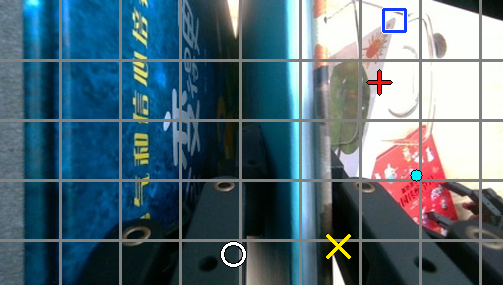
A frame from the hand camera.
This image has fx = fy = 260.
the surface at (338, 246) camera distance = 7.3 cm
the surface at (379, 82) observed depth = 25.6 cm
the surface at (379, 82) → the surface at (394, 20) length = 7.1 cm
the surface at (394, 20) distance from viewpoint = 26.7 cm
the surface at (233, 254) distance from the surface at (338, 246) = 3.6 cm
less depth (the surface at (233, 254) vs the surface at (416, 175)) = the surface at (233, 254)
